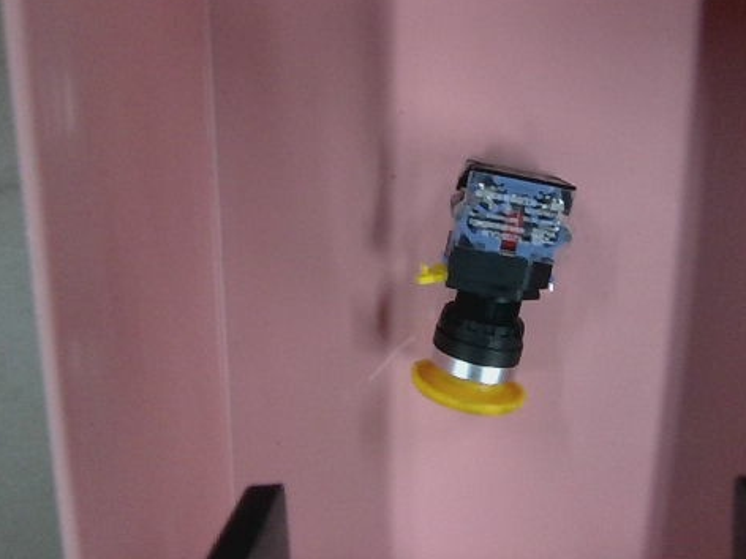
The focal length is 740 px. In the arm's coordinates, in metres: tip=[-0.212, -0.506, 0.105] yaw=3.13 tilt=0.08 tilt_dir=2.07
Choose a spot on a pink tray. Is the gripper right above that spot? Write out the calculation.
Pink tray: pixel (130, 247)
Going straight down, the gripper lands at: (479, 375)
Offset right in the image: about -0.091 m
Offset up in the image: about 0.050 m
Image right, in the arm's axes = (cos(yaw), sin(yaw)) = (cos(3.13), sin(3.13)) = (-1.000, 0.012)
Image up, in the arm's axes = (-sin(yaw), cos(yaw)) = (-0.012, -1.000)
Move = offset right * image right + offset up * image up = -0.091 * (-1.000, 0.012) + 0.050 * (-0.012, -1.000) = (0.090, -0.051) m
Target = tip + move = (-0.212, -0.506) + (0.090, -0.051) = (-0.122, -0.557) m
Length of the move = sqrt(0.090^2 + (-0.051)^2) = 0.103 m
Lined up (within 0.02 m)? 0.103 >= 0.02, so no
